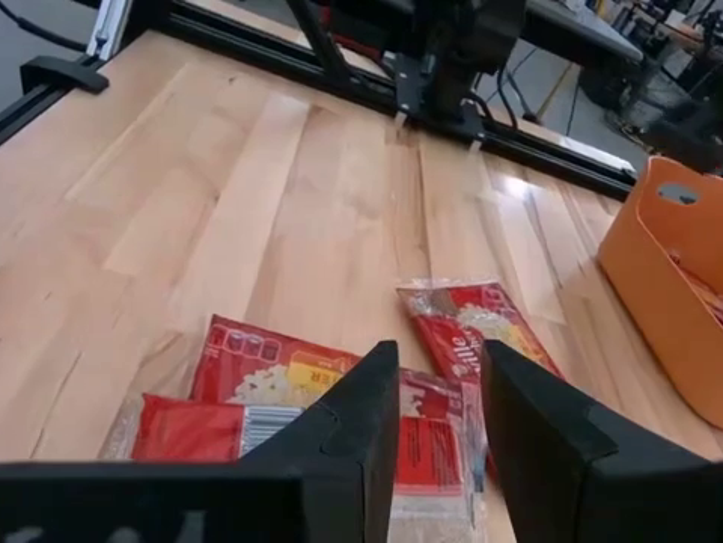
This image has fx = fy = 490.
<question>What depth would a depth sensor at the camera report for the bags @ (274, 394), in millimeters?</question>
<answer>Along the camera's viewing axis, the bags @ (274, 394) is 285 millimetres out.</answer>
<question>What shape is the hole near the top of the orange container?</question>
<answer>Oval</answer>
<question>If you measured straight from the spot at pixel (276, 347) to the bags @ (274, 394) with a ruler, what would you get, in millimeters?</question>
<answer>Measured point to point, the spot at pixel (276, 347) and the bags @ (274, 394) are 31 millimetres apart.</answer>
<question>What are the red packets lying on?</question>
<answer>The red packets are lying on the wooden tabletop.</answer>
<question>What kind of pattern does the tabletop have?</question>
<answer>It has long wooden strips in varying light brown tones, with visible grain.</answer>
